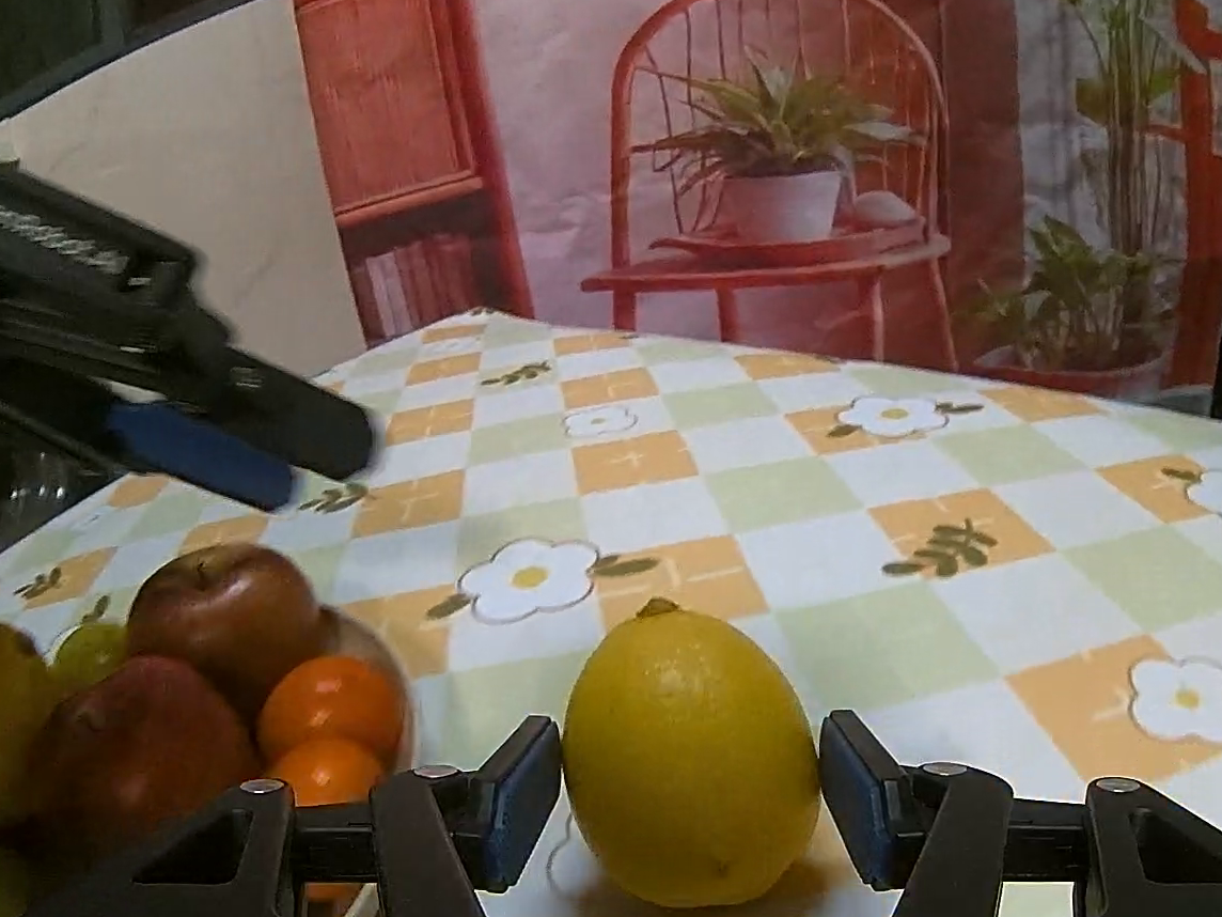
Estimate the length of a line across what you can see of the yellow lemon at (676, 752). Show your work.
Real span ≈ 4.3 cm
Edge pixels: (563, 762), (814, 741)
Span in pixels = √((814 − 563)² + (762 − 741)²) = 252 px
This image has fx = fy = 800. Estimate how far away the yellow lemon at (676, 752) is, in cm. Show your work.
Distance = focal length × real span ÷ span in pixels = 800 × 4.3 ÷ 252 = 13.7 cm
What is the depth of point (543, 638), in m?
0.266
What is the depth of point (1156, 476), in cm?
30.9
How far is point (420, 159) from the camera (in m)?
0.782
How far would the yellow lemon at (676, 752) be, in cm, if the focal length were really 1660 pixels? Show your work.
Distance = focal length × real span ÷ span in pixels = 1660 × 4.3 ÷ 252 = 28.3 cm
